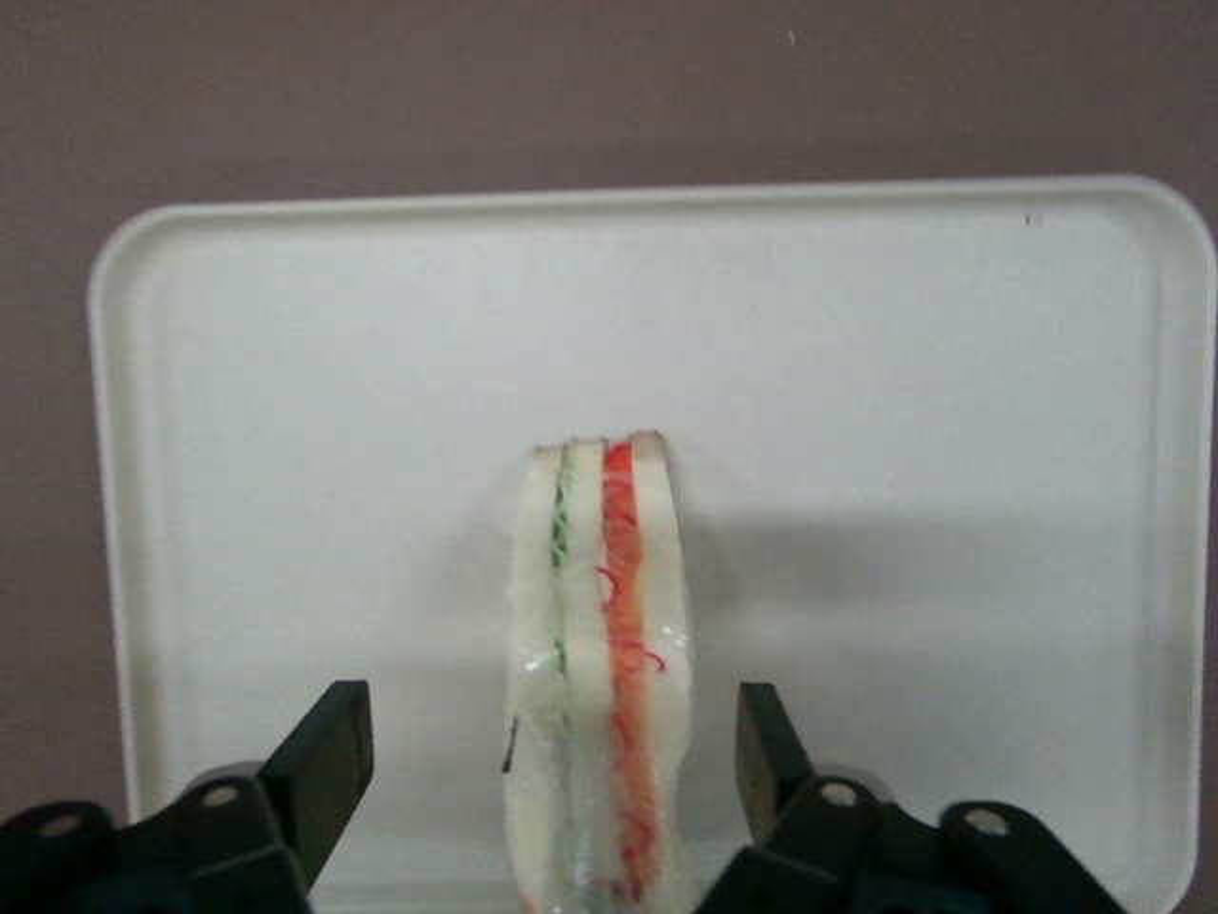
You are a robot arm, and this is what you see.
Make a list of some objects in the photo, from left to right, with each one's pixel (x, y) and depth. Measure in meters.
wrapped sandwich: [600, 705]; 0.210 m
white plastic tray: [941, 450]; 0.259 m

